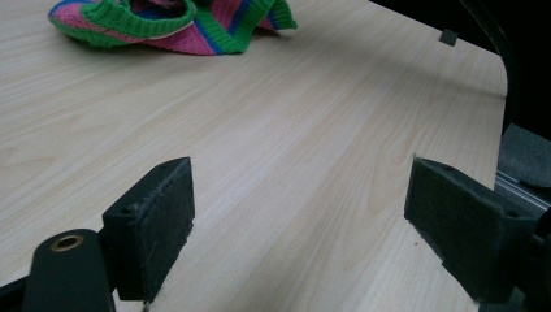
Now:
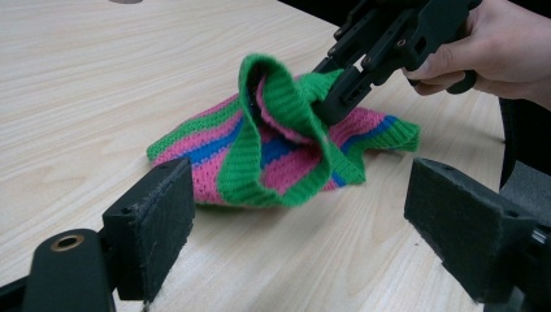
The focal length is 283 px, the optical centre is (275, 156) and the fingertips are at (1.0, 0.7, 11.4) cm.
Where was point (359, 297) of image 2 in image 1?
[355, 270]
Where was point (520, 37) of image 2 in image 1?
out of view
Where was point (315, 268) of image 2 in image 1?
[309, 243]
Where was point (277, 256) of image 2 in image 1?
[268, 233]
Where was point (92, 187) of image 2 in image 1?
[63, 169]
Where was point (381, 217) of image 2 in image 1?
[377, 187]
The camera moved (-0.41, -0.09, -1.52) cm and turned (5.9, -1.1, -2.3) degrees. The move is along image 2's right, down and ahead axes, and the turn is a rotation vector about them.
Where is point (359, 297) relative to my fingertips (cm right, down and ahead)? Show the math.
Match in image 1: (355, 270)
Lens distortion: small
Corrected for the turn = (355, 270) rotated by (-5.9, 1.1, 2.3) degrees = (360, 310)
Parallax in y = 310 - 297 = 13 px
Pixels from centre = 310 - 156 = 154 px
Depth = (focal length * move down - pixels from centre * move ahead) / parallax = (283 * (-0.09) - 154 * (-1.52)) / 13 = (-25.47 - (-234.08)) / 13 = 208.61 / 13 = 16.0 cm
Right of the camera = (x - centre x) * depth / focal length = (359 - 275) * 16.0 / 283 = 4.7 cm
Down from the camera = (y - centre y) * depth / focal length = (297 - 156) * 16.0 / 283 = 8.0 cm
Offset = (right, down, depth) - fingertips = (4.7, 8.0, 16.0) - (1.0, 0.7, 11.4) = (3.7, 7.3, 4.6) cm
Between the fingers? no
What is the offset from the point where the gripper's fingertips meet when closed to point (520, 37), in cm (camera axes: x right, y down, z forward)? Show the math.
Match in image 1: out of view, so can't triangulate
Estimated depth: about 19.7 cm
Right of the camera: about 17.2 cm
Down from the camera: about -8.4 cm
Offset = (right, down, depth) - fingertips = (17.2, -8.4, 19.7) - (1.0, 0.7, 11.4) = (16.2, -9.1, 8.3) cm
Between the fingers? no
